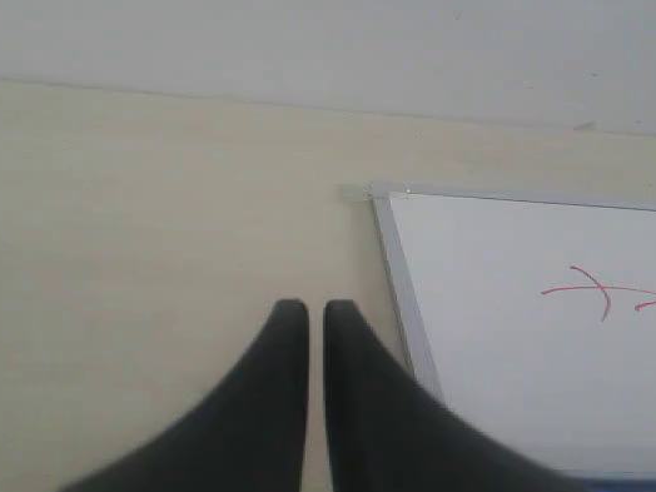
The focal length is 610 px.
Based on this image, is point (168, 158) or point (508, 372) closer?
point (508, 372)

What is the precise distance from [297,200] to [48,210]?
0.190m

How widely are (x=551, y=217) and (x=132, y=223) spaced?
34.3 centimetres

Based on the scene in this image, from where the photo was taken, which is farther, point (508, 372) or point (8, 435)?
point (508, 372)

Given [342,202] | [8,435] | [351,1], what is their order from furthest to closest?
1. [351,1]
2. [342,202]
3. [8,435]

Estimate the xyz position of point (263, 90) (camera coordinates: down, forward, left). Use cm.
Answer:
(-16.8, 65.8, 7.0)

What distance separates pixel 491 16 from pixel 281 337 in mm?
608

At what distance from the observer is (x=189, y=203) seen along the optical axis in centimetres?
48.7

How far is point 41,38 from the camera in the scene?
619 mm

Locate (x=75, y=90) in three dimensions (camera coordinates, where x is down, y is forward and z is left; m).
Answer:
(-0.162, 0.632, 0.262)

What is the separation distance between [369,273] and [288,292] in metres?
0.090

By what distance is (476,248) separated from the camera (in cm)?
47.7

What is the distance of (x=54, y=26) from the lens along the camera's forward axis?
612 mm

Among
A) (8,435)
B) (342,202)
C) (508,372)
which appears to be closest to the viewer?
(8,435)

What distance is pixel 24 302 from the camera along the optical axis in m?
0.387

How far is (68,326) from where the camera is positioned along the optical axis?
376 mm

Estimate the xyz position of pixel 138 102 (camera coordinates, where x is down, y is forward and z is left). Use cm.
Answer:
(-14.8, 62.6, 19.6)

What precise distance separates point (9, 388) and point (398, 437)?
0.327 m

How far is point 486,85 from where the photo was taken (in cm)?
67.0

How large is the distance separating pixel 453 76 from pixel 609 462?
1.448 feet

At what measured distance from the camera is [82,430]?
0.321 m

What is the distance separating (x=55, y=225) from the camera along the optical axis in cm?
44.8

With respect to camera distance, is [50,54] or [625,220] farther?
[50,54]
